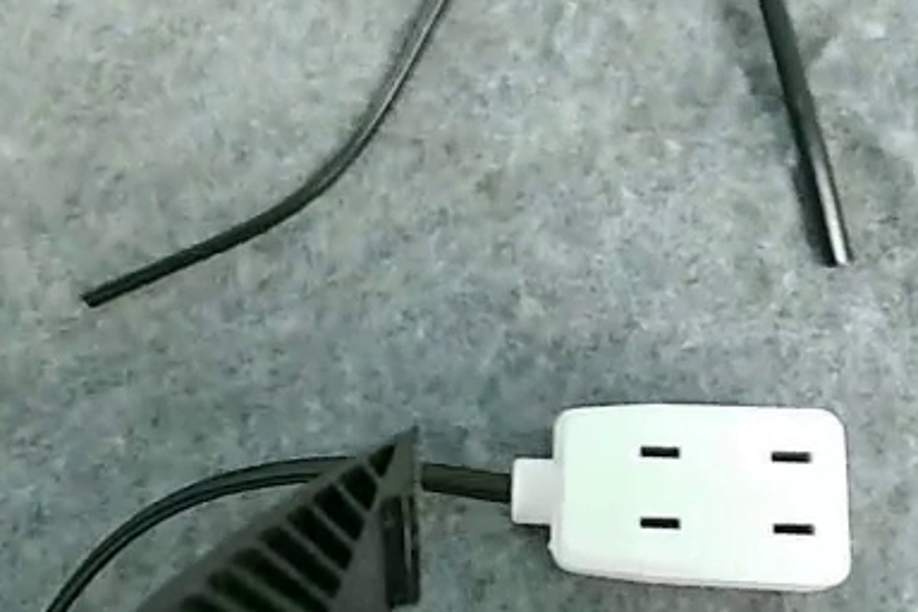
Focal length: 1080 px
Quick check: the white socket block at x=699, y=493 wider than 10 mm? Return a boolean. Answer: true
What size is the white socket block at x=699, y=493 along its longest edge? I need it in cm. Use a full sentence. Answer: End to end, the white socket block at x=699, y=493 spans about 6 cm.
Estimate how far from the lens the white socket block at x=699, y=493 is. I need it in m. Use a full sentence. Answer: From the viewpoint of this photo, the white socket block at x=699, y=493 is 0.18 m away.
